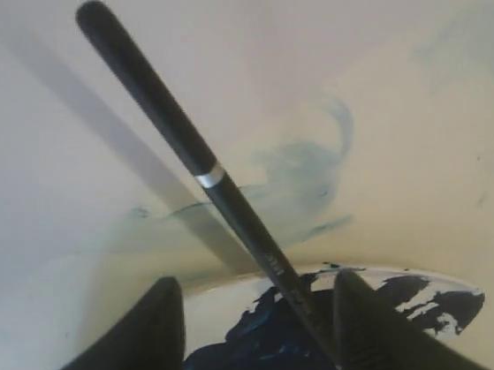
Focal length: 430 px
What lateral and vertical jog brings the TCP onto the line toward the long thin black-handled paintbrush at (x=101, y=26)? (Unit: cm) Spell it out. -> Three centimetres to the left / seven centimetres up
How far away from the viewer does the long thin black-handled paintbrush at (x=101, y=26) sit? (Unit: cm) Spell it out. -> Ten centimetres
